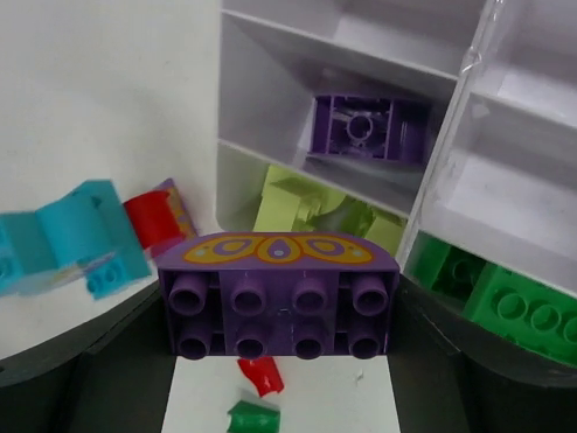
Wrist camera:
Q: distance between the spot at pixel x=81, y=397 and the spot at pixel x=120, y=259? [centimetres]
My estimate is 18.8 centimetres.
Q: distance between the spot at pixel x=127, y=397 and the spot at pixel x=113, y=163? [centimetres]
My estimate is 28.3 centimetres.
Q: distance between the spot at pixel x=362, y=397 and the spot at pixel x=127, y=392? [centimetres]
My estimate is 22.1 centimetres.
